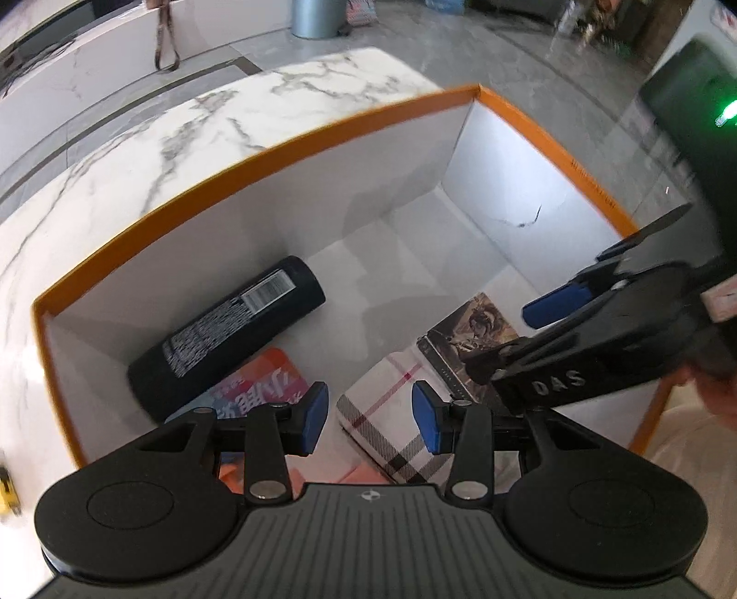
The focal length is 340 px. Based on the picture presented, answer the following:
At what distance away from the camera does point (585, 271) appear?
0.169 metres

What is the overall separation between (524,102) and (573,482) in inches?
61.15

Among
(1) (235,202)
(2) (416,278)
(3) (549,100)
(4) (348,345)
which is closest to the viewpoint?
(1) (235,202)

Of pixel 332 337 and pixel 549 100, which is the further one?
pixel 549 100

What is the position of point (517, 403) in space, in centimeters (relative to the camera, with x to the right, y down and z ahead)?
(5.8, 3.7, 12.3)

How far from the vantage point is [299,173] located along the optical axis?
167mm

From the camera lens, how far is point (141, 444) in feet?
0.226

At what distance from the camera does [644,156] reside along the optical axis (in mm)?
1257

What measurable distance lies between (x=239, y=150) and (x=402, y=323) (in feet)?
0.745

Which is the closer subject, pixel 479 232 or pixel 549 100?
pixel 479 232

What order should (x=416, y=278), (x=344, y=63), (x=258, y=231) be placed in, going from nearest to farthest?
(x=258, y=231)
(x=416, y=278)
(x=344, y=63)

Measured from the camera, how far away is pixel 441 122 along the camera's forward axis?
20.8 cm

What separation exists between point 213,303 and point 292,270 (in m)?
0.056

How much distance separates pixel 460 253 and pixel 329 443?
17.6 cm

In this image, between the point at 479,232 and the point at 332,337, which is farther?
the point at 479,232

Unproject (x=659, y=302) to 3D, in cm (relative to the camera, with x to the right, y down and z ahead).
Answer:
(8.9, -0.2, 7.8)

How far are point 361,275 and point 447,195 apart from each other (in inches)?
4.59

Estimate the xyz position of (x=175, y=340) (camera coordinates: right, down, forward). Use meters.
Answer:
(-0.116, 0.019, 0.181)

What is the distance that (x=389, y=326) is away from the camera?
23.8cm

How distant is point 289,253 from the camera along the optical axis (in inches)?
8.86

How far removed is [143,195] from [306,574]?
1.096 ft

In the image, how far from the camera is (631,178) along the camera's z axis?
1115mm

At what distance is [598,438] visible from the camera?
70 mm
